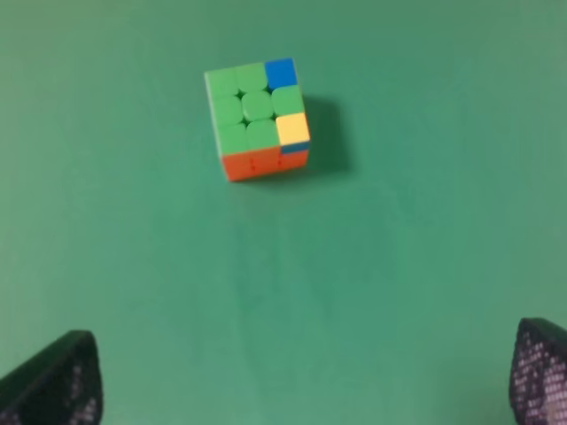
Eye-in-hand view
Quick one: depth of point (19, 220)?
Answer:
Approx. 36.1cm
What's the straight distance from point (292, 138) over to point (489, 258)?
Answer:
Approx. 15.9cm
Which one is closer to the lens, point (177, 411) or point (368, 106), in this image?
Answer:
Point (177, 411)
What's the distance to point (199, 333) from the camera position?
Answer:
Approx. 34.7cm
